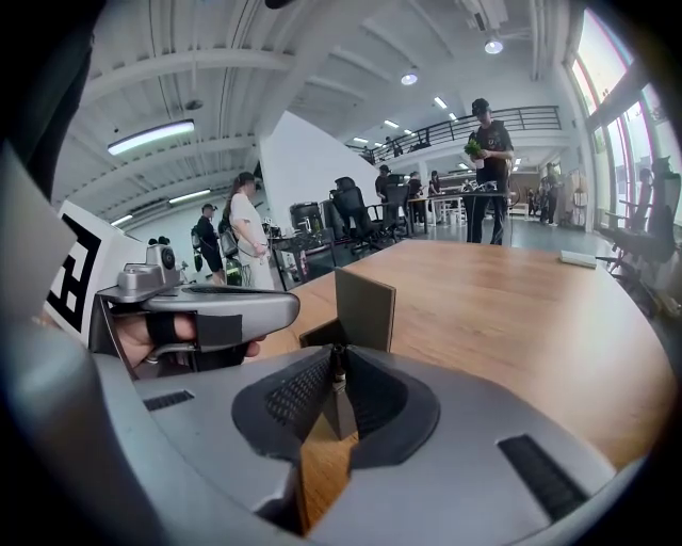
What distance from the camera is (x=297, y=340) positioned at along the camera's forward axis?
29.9cm

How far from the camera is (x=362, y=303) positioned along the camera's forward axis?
0.459 feet

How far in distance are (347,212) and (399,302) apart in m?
1.797

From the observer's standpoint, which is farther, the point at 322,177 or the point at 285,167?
the point at 322,177

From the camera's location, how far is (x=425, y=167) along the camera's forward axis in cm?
462.2

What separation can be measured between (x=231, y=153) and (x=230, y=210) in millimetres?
2711

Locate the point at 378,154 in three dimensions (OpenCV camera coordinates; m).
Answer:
(1.515, -4.726, 5.696)

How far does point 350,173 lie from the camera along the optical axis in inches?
150.74

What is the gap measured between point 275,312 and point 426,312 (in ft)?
0.988

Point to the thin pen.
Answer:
[339,369]

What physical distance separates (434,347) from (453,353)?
0.031 meters

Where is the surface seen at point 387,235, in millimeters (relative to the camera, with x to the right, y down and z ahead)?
(806, -603, 2760)

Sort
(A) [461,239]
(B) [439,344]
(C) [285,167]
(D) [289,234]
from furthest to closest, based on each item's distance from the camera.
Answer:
(C) [285,167], (A) [461,239], (D) [289,234], (B) [439,344]

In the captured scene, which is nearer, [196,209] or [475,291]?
[475,291]

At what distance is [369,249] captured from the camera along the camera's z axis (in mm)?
2357

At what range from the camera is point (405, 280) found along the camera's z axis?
45.0cm

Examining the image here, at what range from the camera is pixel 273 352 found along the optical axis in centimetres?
27.4

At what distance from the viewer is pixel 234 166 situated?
10.216 feet
